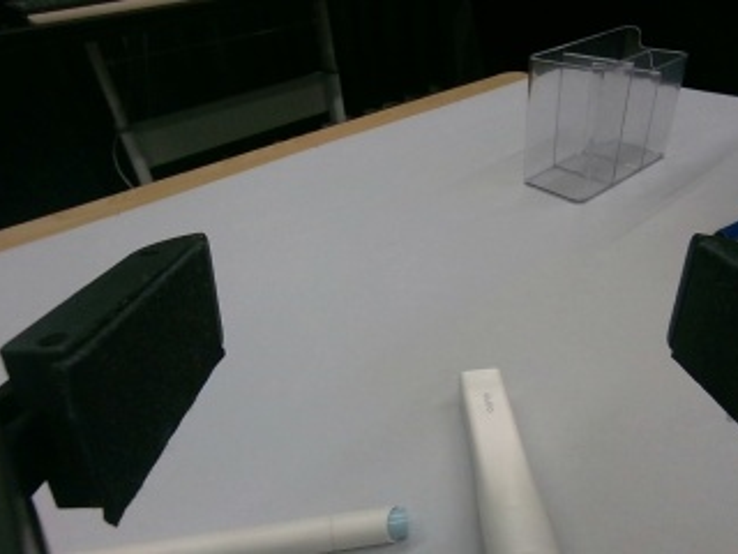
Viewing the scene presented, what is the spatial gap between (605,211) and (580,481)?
23.9 cm

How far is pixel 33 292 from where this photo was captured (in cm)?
37.2

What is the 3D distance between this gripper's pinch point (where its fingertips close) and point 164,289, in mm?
53

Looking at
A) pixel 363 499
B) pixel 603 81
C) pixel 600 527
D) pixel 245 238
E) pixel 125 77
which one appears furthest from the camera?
pixel 125 77

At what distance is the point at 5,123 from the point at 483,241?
1778 millimetres

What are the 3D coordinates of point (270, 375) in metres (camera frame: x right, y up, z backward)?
(-0.052, -0.053, -0.274)

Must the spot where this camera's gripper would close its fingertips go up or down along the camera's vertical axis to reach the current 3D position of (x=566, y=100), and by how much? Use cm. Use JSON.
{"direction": "up", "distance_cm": 12.6}

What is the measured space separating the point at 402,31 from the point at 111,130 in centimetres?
147.4

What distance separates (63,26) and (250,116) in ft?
2.54

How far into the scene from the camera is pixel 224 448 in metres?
0.24

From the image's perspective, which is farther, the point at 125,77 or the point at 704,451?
the point at 125,77

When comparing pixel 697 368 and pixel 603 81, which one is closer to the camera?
pixel 697 368

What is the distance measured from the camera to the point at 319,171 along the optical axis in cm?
50.0

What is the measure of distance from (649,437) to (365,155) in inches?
15.40

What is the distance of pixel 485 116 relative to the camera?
1.924ft

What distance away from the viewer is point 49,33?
106.4 centimetres

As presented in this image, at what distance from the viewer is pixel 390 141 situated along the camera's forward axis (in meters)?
0.55

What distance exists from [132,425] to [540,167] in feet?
1.27

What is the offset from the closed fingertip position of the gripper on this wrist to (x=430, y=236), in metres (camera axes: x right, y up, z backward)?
(0.032, 0.026, -0.265)

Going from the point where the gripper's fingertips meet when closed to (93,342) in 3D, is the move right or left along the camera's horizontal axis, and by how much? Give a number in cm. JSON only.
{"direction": "left", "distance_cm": 4.8}

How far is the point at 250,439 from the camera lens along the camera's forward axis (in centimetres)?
24.1

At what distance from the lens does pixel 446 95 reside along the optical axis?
700mm

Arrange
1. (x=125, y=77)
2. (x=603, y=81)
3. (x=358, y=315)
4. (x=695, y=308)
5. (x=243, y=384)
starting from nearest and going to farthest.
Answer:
(x=695, y=308)
(x=243, y=384)
(x=358, y=315)
(x=603, y=81)
(x=125, y=77)

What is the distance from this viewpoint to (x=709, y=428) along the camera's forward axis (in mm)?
209

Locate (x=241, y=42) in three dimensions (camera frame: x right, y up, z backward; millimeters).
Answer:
(-473, 873, -1906)

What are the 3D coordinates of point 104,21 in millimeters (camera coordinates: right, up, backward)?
(-557, 541, -1105)

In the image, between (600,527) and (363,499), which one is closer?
(600,527)
